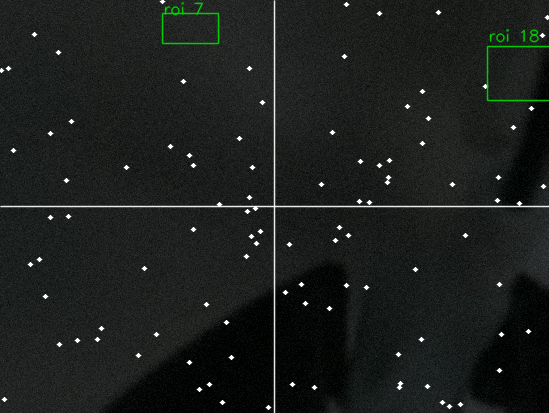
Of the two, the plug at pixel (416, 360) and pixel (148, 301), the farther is pixel (148, 301).
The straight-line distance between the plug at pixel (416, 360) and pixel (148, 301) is 41 mm.
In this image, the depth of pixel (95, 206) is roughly 123 mm.
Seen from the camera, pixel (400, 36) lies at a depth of 102 mm.
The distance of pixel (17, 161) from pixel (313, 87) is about 38 mm.
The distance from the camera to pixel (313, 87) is 108 mm.
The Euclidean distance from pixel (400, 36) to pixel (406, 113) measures 10 mm.
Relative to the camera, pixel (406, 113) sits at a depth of 108 mm.
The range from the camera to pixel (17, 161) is 120 mm.
